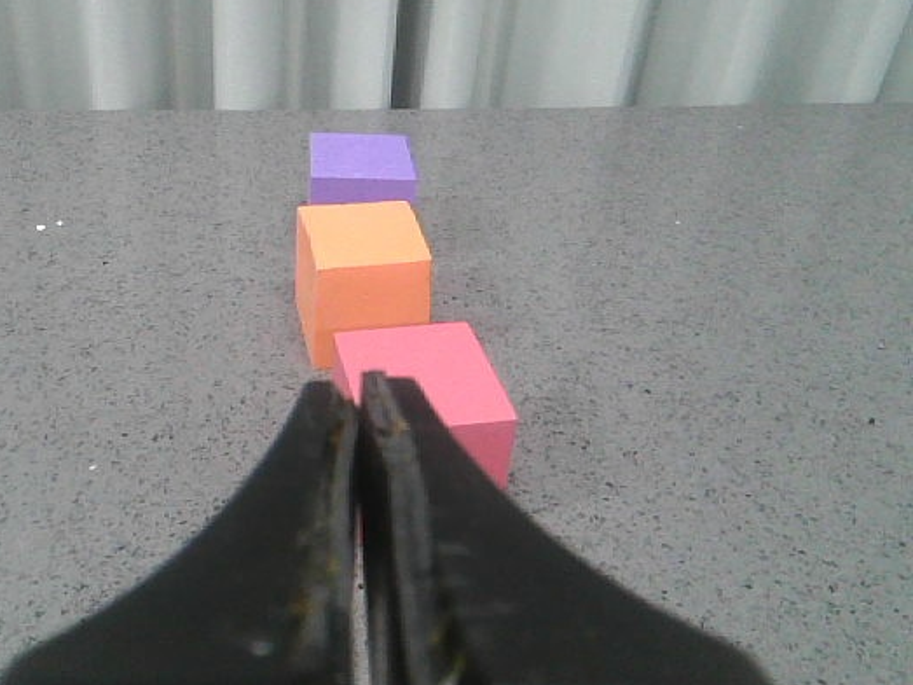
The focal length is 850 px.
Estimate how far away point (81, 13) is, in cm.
65.8
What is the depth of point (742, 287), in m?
0.51
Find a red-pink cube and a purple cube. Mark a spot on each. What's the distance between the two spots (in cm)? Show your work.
Red-pink cube: pixel (442, 357), depth: about 34.9 cm
Purple cube: pixel (356, 166), depth: about 49.4 cm
Offset across the image: about 9.7 cm
Depth offset = 49.4 - 34.9 = 14.5 cm
Total distance = sqrt(offset across the image^2 + depth offset^2) = sqrt(9.7^2 + 14.5^2) = 17.4 cm
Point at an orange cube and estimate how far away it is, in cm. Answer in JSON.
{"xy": [363, 257], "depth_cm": 40.8}
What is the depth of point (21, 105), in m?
0.71
